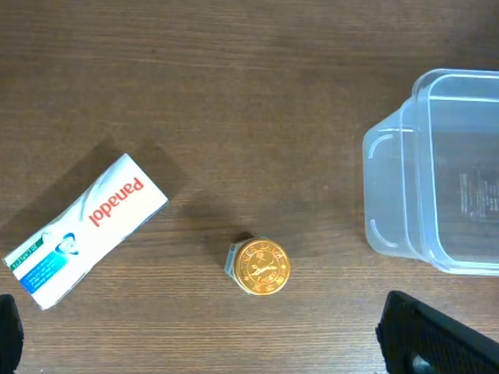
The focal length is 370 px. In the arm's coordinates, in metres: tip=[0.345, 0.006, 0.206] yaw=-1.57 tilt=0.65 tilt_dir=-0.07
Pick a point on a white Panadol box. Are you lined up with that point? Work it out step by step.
White Panadol box: at (54, 259)
Going straight down, the gripper lands at: (188, 272)
Error right in the image: about -0.098 m
Error up in the image: about 0.009 m
Image right, in the arm's axes = (cos(yaw), sin(yaw)) = (cos(-1.57), sin(-1.57)) = (0.001, -1.000)
Image up, in the arm's axes = (-sin(yaw), cos(yaw)) = (1.000, 0.001)
Move = error right * image right + error up * image up = -0.098 * (0.001, -1.000) + 0.009 * (1.000, 0.001) = (0.009, 0.098) m
Goal = tip + move = (0.345, 0.006) + (0.009, 0.098) = (0.354, 0.104) m
Distance to move = sqrt(0.009^2 + 0.098^2) = 0.098 m
Lined up (within 0.02 m)? 0.098 >= 0.02, so no
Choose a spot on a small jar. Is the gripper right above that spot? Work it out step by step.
Small jar: at (257, 263)
Going straight down, the gripper lands at: (188, 272)
Error right in the image: about 0.047 m
Error up in the image: about 0.009 m
Image right, in the arm's axes = (cos(yaw), sin(yaw)) = (cos(-1.57), sin(-1.57)) = (0.001, -1.000)
Image up, in the arm's axes = (-sin(yaw), cos(yaw)) = (1.000, 0.001)
Move = error right * image right + error up * image up = 0.047 * (0.001, -1.000) + 0.009 * (1.000, 0.001) = (0.009, -0.047) m
Goal = tip + move = (0.345, 0.006) + (0.009, -0.047) = (0.354, -0.041) m
Distance to move = sqrt(0.009^2 + (-0.047)^2) = 0.048 m
Lined up (within 0.02 m)? 0.048 >= 0.02, so no
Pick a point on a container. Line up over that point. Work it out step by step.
Container: at (467, 153)
Going straight down, the gripper lands at: (188, 272)
Error right in the image: about 0.254 m
Error up in the image: about 0.108 m
Image right, in the arm's axes = (cos(yaw), sin(yaw)) = (cos(-1.57), sin(-1.57)) = (0.001, -1.000)
Image up, in the arm's axes = (-sin(yaw), cos(yaw)) = (1.000, 0.001)
Move = error right * image right + error up * image up = 0.254 * (0.001, -1.000) + 0.108 * (1.000, 0.001) = (0.108, -0.254) m
Goal = tip + move = (0.345, 0.006) + (0.108, -0.254) = (0.453, -0.248) m
Distance to move = sqrt(0.108^2 + (-0.254)^2) = 0.276 m
Already lined up (within 0.02 m)? 0.276 >= 0.02, so no
